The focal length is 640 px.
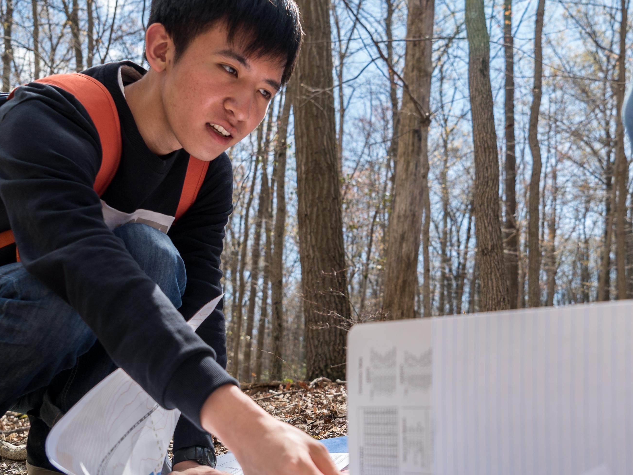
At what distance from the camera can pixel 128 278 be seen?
104 centimetres

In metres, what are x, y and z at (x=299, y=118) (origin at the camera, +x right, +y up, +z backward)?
(-0.12, 0.90, -4.85)

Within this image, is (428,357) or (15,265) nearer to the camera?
(428,357)

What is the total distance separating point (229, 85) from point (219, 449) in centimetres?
127

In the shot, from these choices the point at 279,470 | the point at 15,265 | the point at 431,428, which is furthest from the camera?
the point at 15,265

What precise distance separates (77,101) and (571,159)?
18.5 meters

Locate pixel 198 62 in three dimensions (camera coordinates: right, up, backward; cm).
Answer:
(-30, 44, -164)

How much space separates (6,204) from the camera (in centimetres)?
129

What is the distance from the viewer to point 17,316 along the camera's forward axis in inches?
56.8

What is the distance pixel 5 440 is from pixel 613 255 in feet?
72.9

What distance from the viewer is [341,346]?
4.60 meters

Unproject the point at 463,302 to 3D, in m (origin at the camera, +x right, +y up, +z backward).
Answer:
(5.27, -2.31, -22.38)

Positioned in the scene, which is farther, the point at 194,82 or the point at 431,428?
the point at 194,82

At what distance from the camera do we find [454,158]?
18069 mm

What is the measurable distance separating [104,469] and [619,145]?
11357mm

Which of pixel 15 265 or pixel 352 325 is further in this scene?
pixel 352 325

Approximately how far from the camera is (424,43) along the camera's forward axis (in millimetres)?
4892

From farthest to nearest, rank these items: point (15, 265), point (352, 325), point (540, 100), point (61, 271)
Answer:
point (540, 100), point (352, 325), point (15, 265), point (61, 271)

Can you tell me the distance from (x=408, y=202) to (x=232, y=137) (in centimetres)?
322

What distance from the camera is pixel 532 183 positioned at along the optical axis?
36.4ft

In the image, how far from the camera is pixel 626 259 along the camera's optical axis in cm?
1778

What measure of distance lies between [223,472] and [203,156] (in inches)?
32.4

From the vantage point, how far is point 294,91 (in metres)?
5.21
